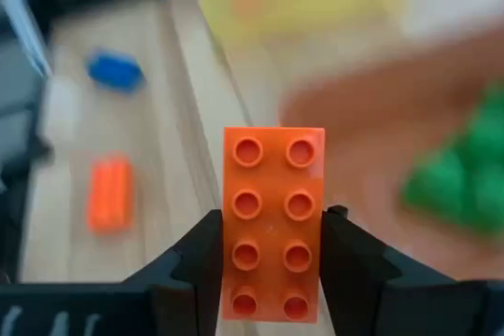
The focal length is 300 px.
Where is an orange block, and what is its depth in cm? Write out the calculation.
Pixel: (273, 168)
Edges: (223, 222), (319, 225)
Size in the image = √((319 − 223)² + (225 − 222)²) = 96 px
True size ≈ 3.0 cm
Distance from the camera = focal length × true size / size in the image = 300 × 3.0 / 96 = 9.4 cm
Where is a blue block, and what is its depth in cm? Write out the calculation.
Pixel: (114, 69)
Edges: (90, 62), (143, 80)
Size in the image = √((143 − 90)² + (80 − 62)²) = 56 px
True size ≈ 6.9 cm
Distance from the camera = focal length × true size / size in the image = 300 × 6.9 / 56 = 37.0 cm
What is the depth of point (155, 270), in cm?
6.3
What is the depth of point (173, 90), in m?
0.34
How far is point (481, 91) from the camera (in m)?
0.23
